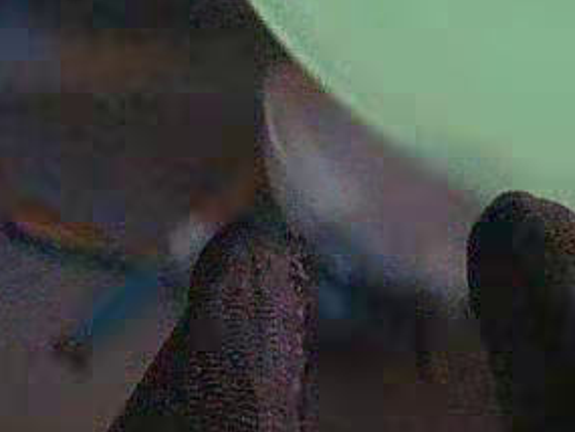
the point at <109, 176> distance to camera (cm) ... 43
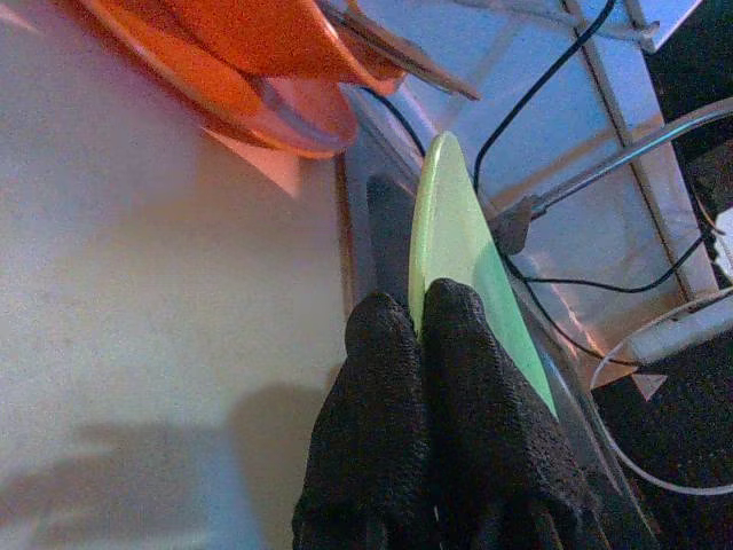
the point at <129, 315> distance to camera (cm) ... 12
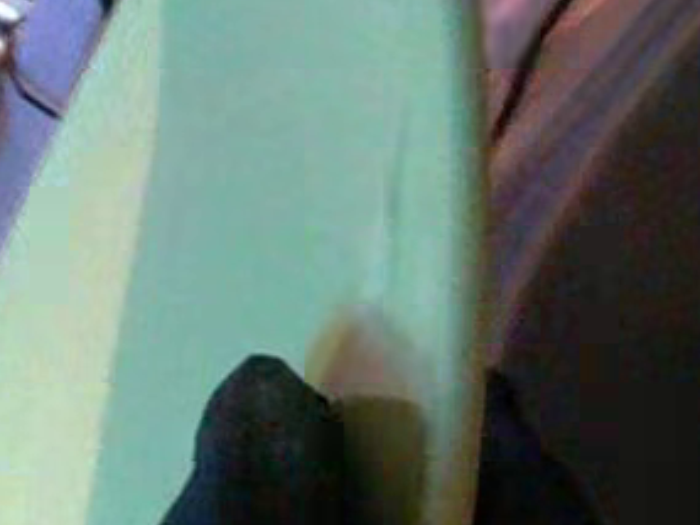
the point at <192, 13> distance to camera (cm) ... 17
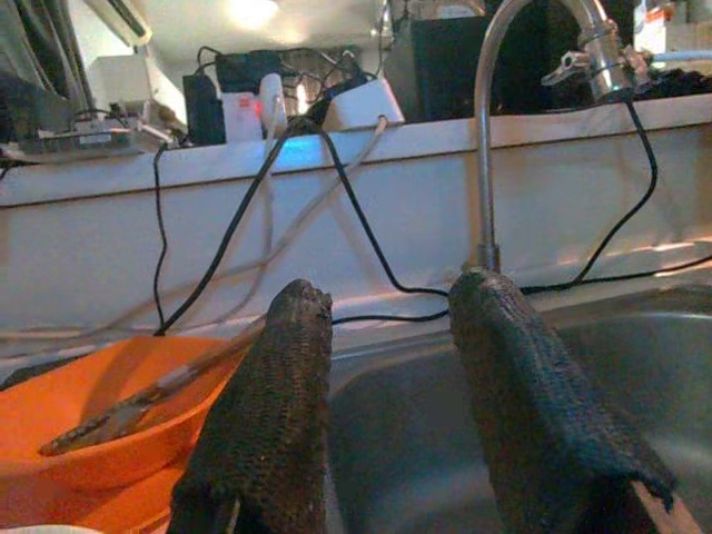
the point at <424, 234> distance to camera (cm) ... 55
